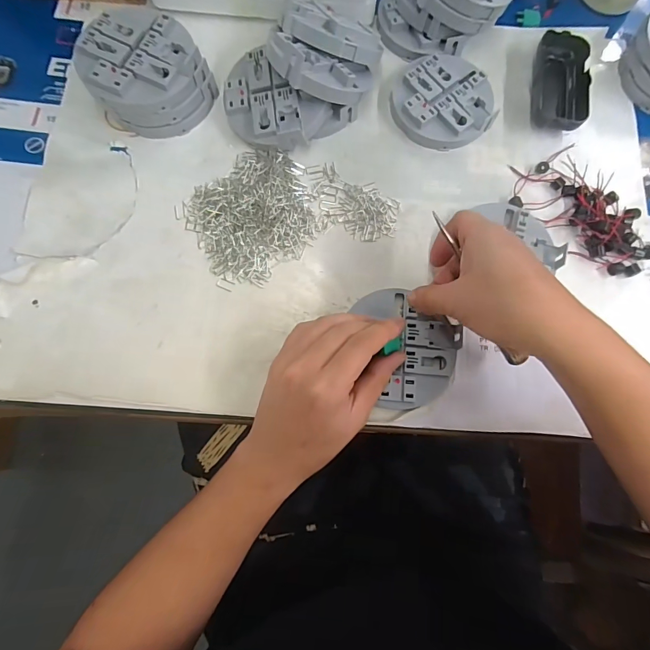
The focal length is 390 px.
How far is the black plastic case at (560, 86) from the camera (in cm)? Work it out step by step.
Opposite edges: (564, 30), (558, 130)
Real size ≈ 10.5 cm
Size in pixels = √((564 − 558)² + (130 − 30)²) = 100 px
Depth = focal length × real size / size in pixels = 390 × 10.5 / 100 = 41.0 cm
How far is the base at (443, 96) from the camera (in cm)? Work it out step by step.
Opposite edges: (389, 101), (494, 101)
Real size ≈ 10.9 cm
Size in pixels = 494 − 389 = 105 px
Depth = focal length × real size / size in pixels = 390 × 10.9 / 105 = 40.5 cm
